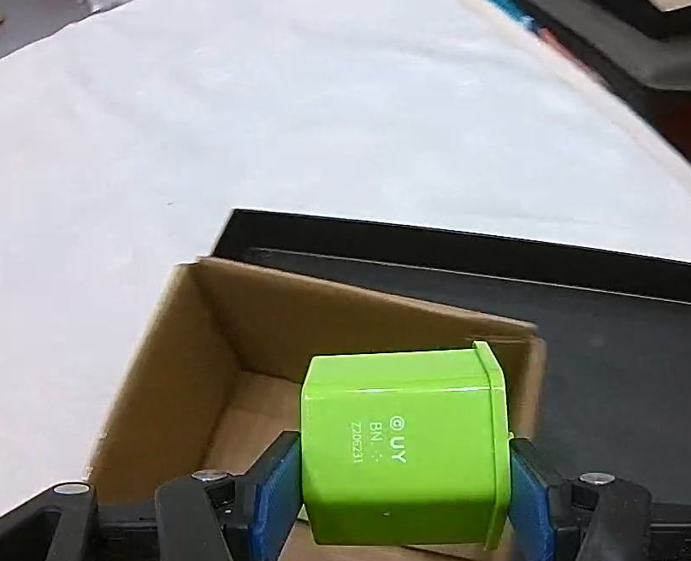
The estimated depth of the spot at (668, 20) from the camera is 47 centimetres.
The estimated depth of the spot at (51, 355) from the camera is 37 centimetres.
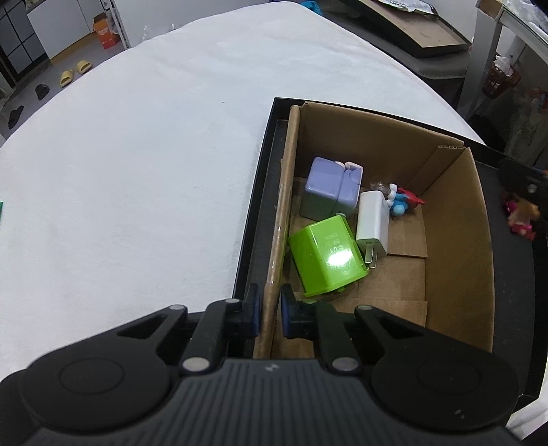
The estimated depth of the spot at (175, 95) from the camera is 31 centimetres.
The estimated depth of the spot at (124, 137) from the camera is 28 centimetres.
